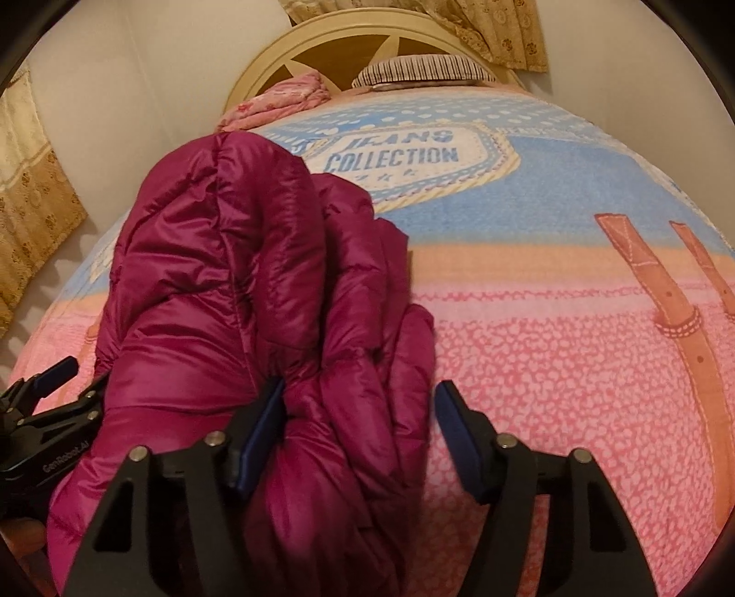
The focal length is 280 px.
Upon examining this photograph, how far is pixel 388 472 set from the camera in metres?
0.08

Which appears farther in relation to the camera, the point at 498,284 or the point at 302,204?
the point at 498,284

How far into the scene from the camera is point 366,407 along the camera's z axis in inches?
3.59

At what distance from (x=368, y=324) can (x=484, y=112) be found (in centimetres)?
59.0

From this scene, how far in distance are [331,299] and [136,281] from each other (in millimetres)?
97

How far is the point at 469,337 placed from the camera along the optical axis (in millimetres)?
130

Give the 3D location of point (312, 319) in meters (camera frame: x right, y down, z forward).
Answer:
(-0.018, 0.002, 0.108)

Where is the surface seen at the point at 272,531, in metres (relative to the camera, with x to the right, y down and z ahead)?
(-0.026, 0.065, 0.063)

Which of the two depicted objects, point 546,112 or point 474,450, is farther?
point 546,112

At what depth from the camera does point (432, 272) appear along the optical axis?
0.543 ft

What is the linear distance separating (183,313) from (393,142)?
368mm

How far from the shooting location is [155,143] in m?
1.36

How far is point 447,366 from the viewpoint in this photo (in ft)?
0.40

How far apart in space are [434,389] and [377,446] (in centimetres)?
4.2

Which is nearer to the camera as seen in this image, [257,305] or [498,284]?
[257,305]

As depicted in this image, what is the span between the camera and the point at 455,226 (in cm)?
19.2

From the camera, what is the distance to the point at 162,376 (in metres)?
0.09

